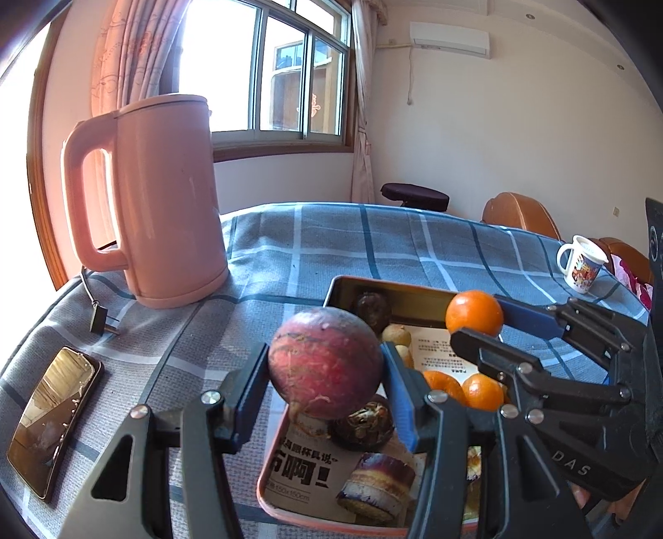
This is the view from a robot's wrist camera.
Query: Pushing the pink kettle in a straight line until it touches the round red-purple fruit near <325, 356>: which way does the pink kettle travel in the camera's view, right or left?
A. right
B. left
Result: A. right
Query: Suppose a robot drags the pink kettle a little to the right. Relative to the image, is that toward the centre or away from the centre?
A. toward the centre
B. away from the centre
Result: A. toward the centre
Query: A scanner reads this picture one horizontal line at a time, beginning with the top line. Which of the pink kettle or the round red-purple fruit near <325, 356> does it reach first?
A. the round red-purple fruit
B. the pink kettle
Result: B. the pink kettle
